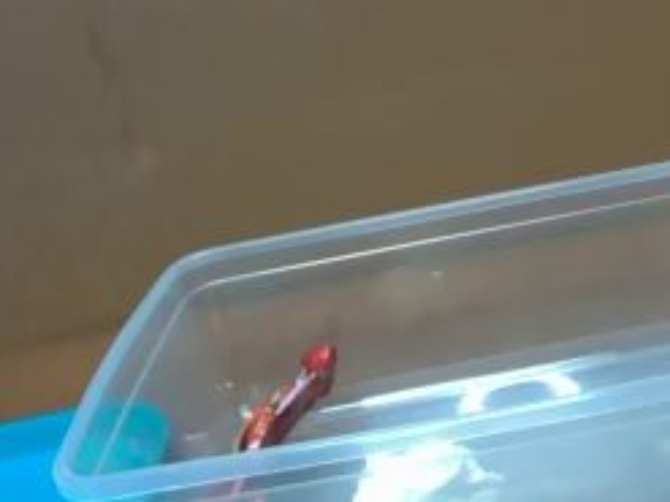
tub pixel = (546,288)
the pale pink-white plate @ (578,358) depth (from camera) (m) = Not visible.
